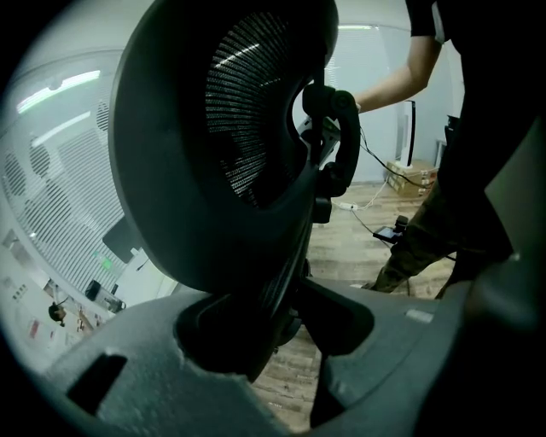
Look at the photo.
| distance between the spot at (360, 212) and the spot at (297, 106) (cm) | 154 |
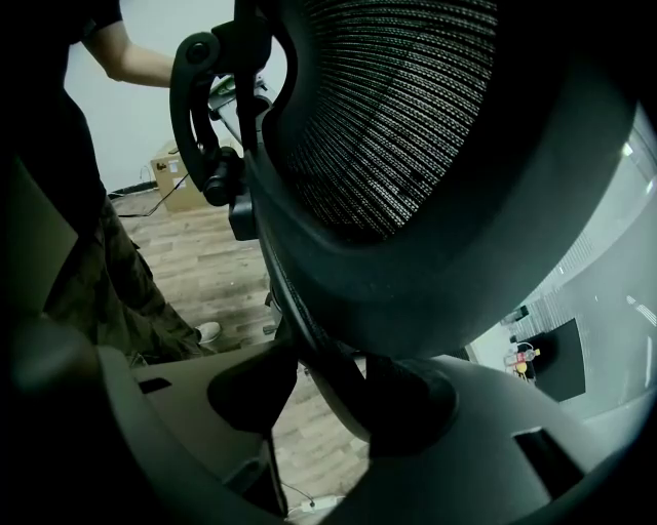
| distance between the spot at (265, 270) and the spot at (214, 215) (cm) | 77 |
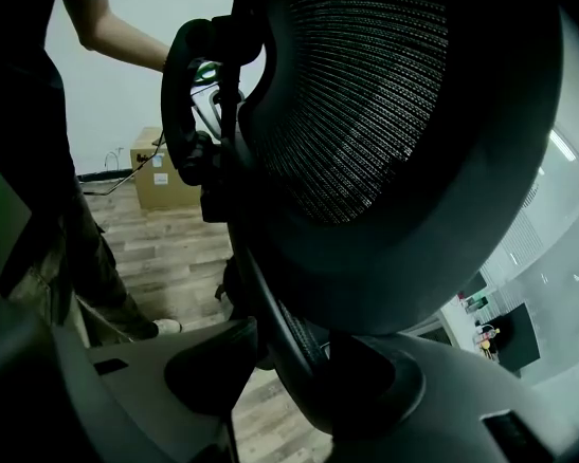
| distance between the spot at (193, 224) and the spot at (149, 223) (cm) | 36 |
